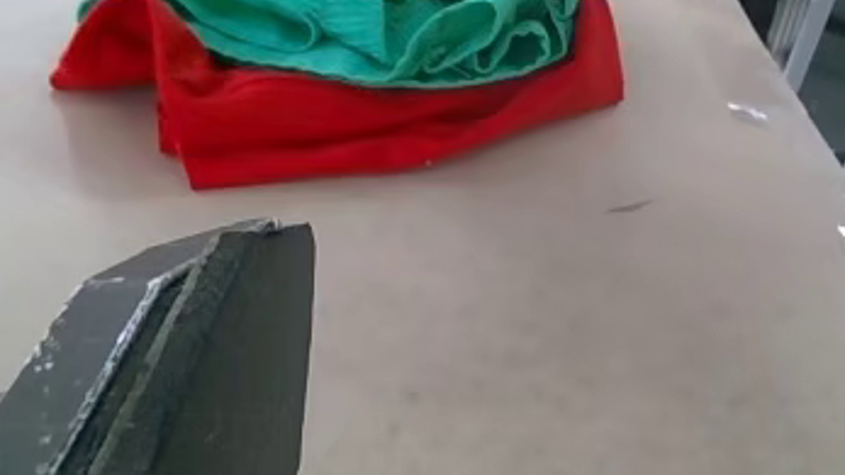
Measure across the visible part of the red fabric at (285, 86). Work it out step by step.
Real size ~ 23.0 cm
Endpoints: (52, 83), (621, 92)
Size in the image = sqrt((621 - 52)**2 + (92 - 83)**2) = 569 px
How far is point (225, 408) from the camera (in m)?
0.07
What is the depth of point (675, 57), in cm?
50.3
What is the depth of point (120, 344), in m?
0.07
